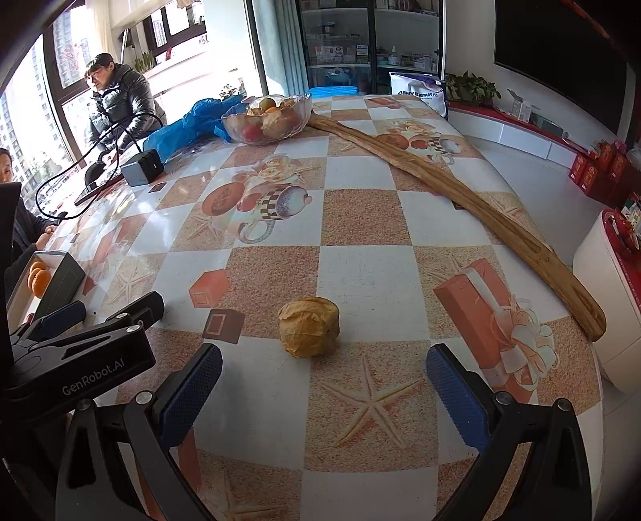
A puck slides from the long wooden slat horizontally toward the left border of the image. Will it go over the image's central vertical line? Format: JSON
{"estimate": "yes"}

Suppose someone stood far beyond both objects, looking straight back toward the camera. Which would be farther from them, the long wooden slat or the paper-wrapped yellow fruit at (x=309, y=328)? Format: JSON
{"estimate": "the paper-wrapped yellow fruit"}

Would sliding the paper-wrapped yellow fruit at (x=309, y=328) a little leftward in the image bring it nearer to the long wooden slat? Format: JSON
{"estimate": "no"}

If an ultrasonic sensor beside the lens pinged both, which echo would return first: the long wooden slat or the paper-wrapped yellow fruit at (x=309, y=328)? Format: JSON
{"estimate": "the paper-wrapped yellow fruit"}

